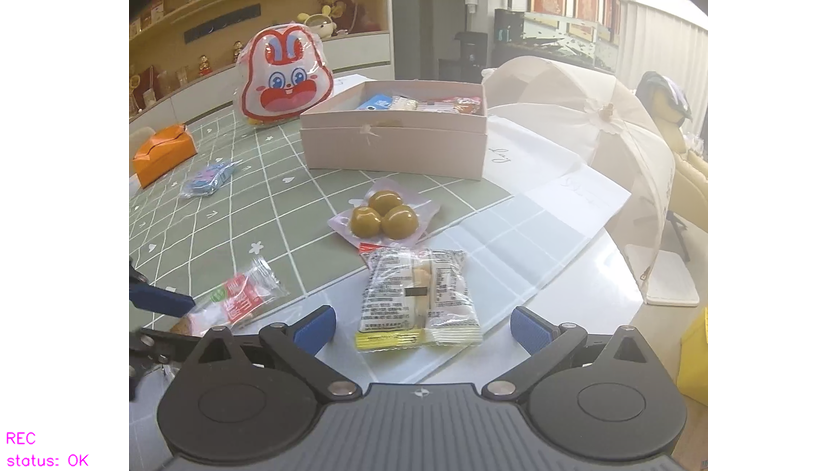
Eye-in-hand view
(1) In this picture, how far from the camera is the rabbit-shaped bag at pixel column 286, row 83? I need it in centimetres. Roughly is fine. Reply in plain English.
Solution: That's 41 centimeters.
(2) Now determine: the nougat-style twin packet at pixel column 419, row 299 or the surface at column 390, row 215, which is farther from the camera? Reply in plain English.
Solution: The surface at column 390, row 215 sits farther back.
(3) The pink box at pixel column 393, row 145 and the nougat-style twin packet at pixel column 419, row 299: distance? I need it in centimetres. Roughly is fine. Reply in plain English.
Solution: It's about 17 centimeters.
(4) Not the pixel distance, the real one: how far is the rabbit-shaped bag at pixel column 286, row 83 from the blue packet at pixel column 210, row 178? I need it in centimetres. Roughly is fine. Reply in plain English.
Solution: That's roughly 26 centimeters.
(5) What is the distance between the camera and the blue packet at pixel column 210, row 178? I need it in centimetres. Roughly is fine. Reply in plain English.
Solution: 28 centimeters, roughly.
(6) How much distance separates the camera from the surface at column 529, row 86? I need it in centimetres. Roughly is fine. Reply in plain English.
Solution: 61 centimeters from the camera.
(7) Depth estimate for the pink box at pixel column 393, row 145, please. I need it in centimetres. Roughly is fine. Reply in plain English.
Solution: 25 centimeters, roughly.
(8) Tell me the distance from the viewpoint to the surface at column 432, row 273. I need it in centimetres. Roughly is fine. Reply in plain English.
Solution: About 15 centimeters.
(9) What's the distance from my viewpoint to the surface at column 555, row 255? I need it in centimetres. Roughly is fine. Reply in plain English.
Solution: That's 19 centimeters.
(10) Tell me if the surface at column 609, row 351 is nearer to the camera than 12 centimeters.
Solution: yes
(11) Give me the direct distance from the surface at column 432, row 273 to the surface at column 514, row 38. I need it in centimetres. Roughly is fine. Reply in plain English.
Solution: Roughly 241 centimeters.
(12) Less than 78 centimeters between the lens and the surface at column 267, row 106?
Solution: yes
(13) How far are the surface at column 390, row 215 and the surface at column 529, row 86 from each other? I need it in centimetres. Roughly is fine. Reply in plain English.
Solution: approx 67 centimeters
